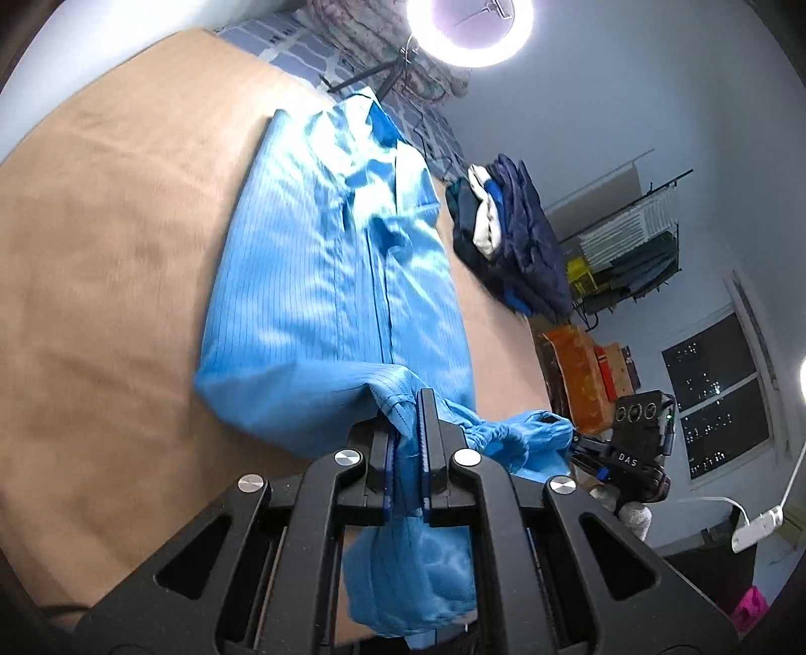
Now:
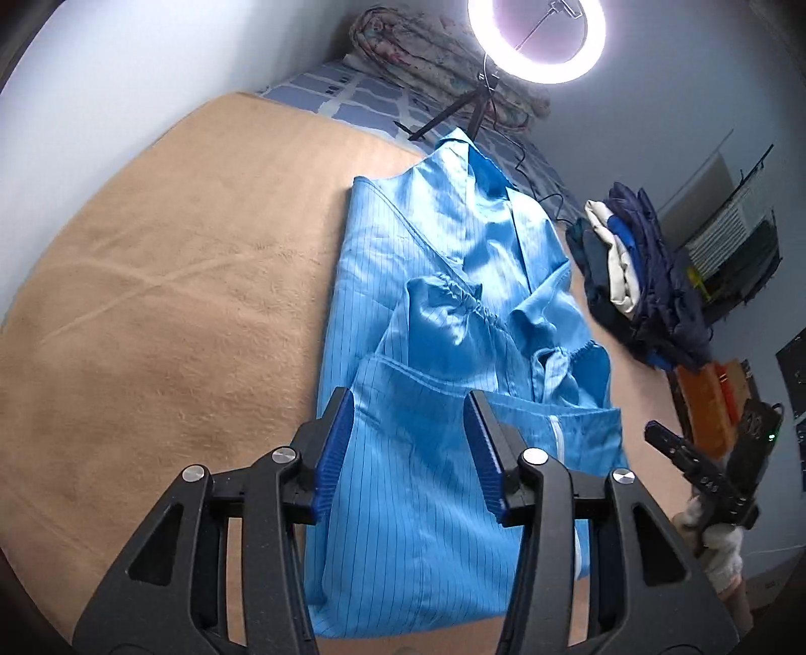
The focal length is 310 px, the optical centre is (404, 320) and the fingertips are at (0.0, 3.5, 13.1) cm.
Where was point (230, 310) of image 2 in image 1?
[176, 177]
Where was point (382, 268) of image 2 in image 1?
[285, 169]
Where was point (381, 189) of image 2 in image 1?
[294, 121]
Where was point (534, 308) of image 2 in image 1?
[393, 220]
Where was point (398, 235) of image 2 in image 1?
[301, 152]
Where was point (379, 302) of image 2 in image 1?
[279, 186]
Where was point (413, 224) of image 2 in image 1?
[313, 148]
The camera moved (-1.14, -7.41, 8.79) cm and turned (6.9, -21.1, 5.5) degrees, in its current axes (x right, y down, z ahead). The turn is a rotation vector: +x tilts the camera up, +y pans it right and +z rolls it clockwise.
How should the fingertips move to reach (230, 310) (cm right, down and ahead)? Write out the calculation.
In image 1: (176, 177)
Lens distortion: too large to triangulate
Depth ≈ 16.9 cm
Right of the camera ≈ -10.7 cm
Down from the camera ≈ -0.6 cm
From the fingertips = (right, down, depth) - fingertips = (-10.7, -0.6, 16.9) - (0.0, 3.5, 13.1) = (-10.7, -4.1, 3.8) cm
Between the fingers? no
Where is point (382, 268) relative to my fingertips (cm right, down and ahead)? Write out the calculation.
In image 1: (285, 169)
Lens distortion: too large to triangulate
Depth ≈ 23.3 cm
Right of the camera = (x - centre x) · depth / focal length = (382 - 404) · 23.3 / 310 = -1.7 cm
Down from the camera = (y - centre y) · depth / focal length = (268 - 320) · 23.3 / 310 = -3.9 cm
From the fingertips = (right, down, depth) - fingertips = (-1.7, -3.9, 23.3) - (0.0, 3.5, 13.1) = (-1.7, -7.4, 10.2) cm
Between the fingers? no
